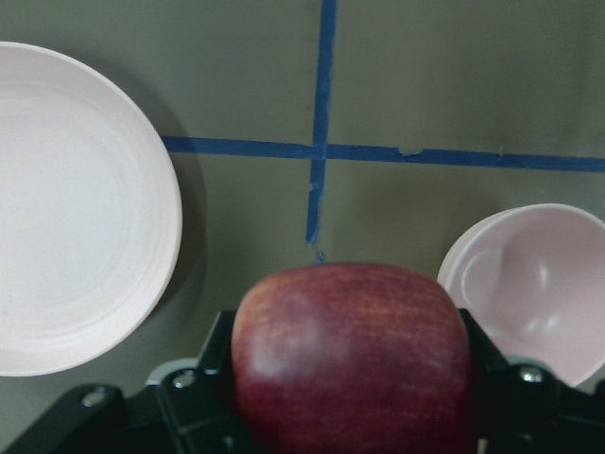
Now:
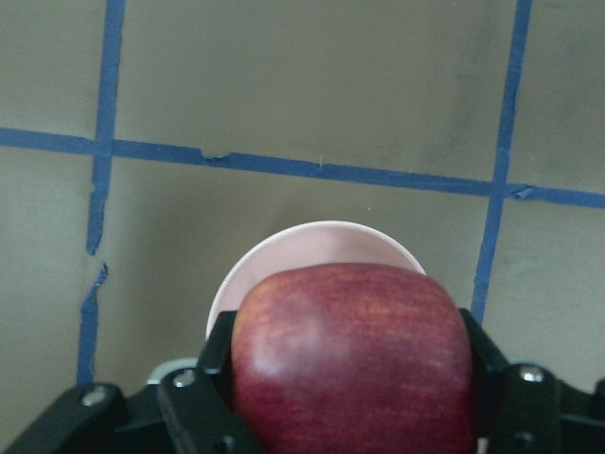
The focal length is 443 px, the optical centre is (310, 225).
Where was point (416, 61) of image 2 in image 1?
[582, 57]
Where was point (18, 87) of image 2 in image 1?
[250, 105]
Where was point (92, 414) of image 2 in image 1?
on the gripper
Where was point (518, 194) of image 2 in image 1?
out of view
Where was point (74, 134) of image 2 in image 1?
[295, 142]
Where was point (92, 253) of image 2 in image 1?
[311, 243]
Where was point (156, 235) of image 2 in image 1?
[363, 225]
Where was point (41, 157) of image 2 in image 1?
[269, 163]
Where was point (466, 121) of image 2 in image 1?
out of view
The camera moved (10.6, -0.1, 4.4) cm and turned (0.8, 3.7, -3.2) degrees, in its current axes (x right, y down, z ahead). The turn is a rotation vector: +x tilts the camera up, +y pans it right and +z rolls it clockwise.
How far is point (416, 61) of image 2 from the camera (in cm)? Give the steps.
Match in image 1: (582, 57)
Lens distortion: small
With the camera's turn undone = (582, 57) rotated by (-0.8, -3.7, 3.2) degrees = (551, 84)
Disparity in x = 551 − 416 = 135 px
Pixels from centre = 551 − 310 = 241 px
Depth = (focal length × move right − pixels from centre × move ahead) / disparity = (443 × 10.6 − 241 × 4.4) / 135 = (4695.8 − 1060.4) / 135 = 3635.4 / 135 = 26.9 cm
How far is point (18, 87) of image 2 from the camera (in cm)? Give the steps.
Match in image 1: (250, 105)
Lens distortion: small
With the camera's turn undone = (250, 105) rotated by (-0.8, -3.7, 3.2) degrees = (228, 106)
Disparity in x = 228 − 18 = 210 px
Pixels from centre = 228 − 310 = -82 px
Depth = (focal length × move right − pixels from centre × move ahead) / disparity = (443 × 10.6 − (-82) × 4.4) / 210 = (4695.8 − (-360.8)) / 210 = 5056.6 / 210 = 24.1 cm
